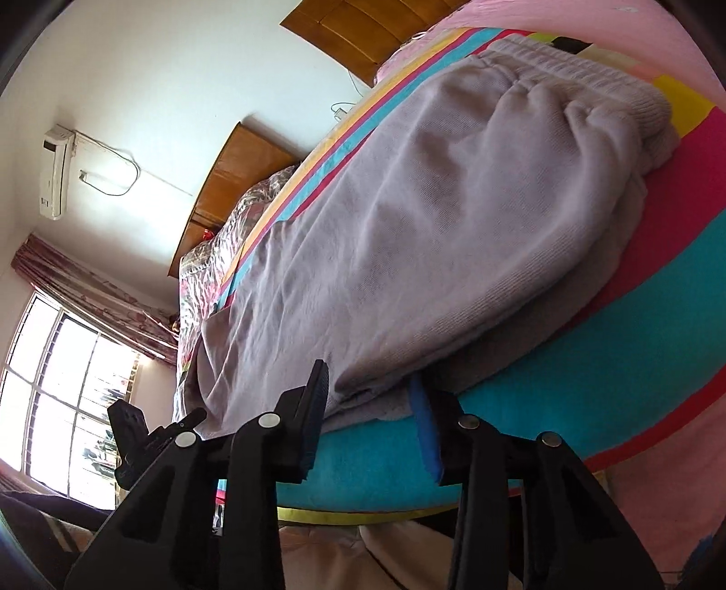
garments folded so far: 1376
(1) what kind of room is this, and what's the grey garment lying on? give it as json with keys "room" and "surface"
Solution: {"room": "bedroom", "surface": "bed with a striped, colourful cover"}
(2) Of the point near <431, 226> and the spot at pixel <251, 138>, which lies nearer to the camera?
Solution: the point near <431, 226>
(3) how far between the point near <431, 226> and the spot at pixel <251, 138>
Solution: approximately 1649 mm
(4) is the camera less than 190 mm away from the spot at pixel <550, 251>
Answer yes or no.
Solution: yes
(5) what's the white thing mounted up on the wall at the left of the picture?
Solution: an air conditioner
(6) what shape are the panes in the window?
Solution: rectangular
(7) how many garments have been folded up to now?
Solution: 1376 garments have been folded so far.
